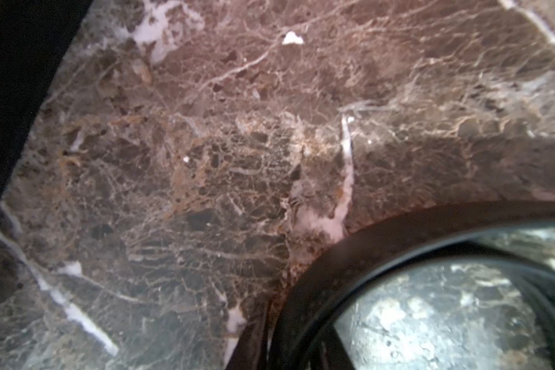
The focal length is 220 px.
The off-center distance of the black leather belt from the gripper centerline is 0.6 cm to the right.
